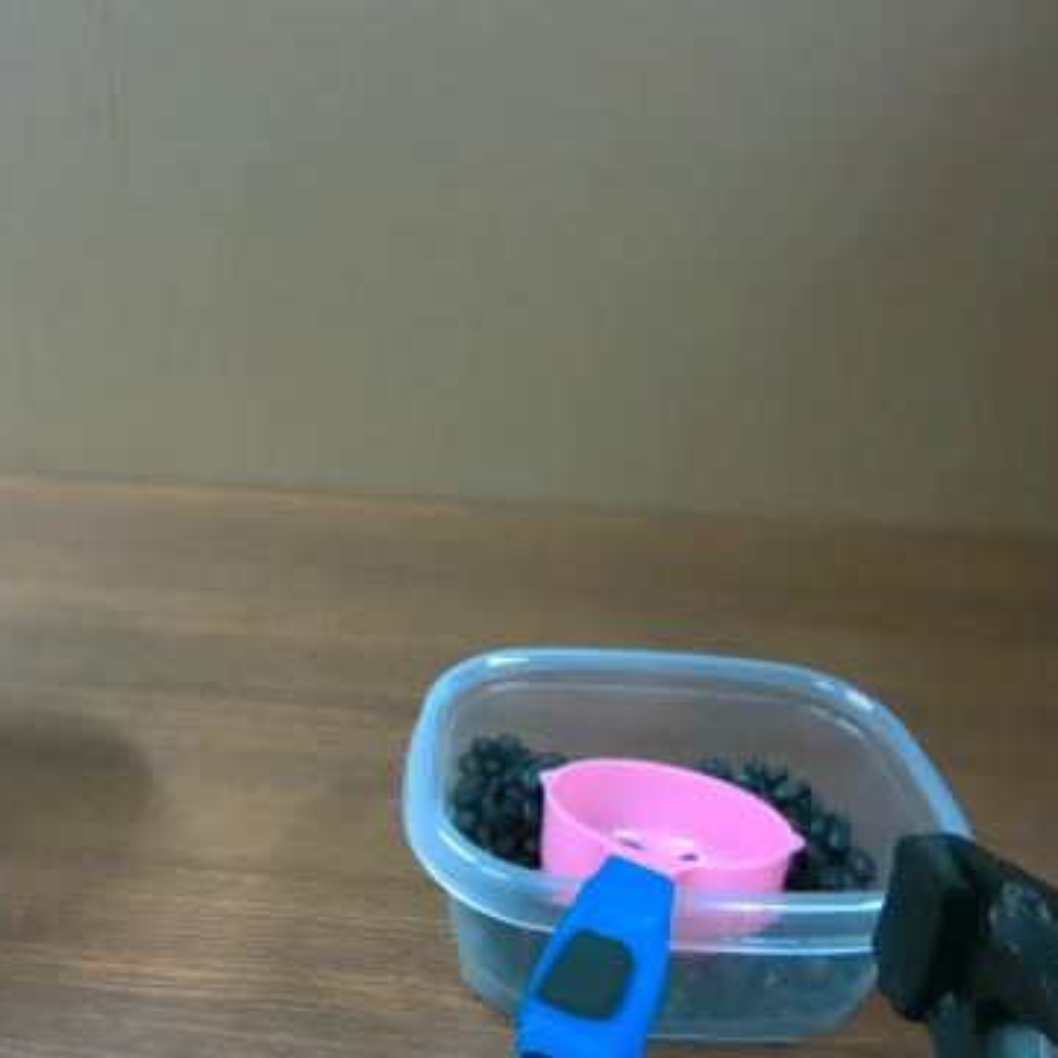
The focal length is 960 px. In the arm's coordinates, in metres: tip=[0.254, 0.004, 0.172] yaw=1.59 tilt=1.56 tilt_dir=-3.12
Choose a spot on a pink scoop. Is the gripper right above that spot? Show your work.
Pink scoop: pixel (650, 812)
Going straight down, the gripper lands: below the image
Gap right in the image ≈ 0.074 m
Gap up in the image ≈ 0.176 m
Image right, in the arm's axes = (cos(yaw), sin(yaw)) = (cos(1.59), sin(1.59)) = (-0.019, 1.000)
Image up, in the arm's axes = (-sin(yaw), cos(yaw)) = (-1.000, -0.019)
Move = gap right × image right + gap up × image up = 0.074 × (-0.019, 1.000) + 0.176 × (-1.000, -0.019) = (-0.177, 0.071) m
New position = tip + move = (0.254, 0.004) + (-0.177, 0.071) = (0.077, 0.075) m
Distance to move = √((-0.177)² + 0.071²) = 0.191 m
Lined up (within 0.02 m)? 0.191 ≥ 0.02, so no
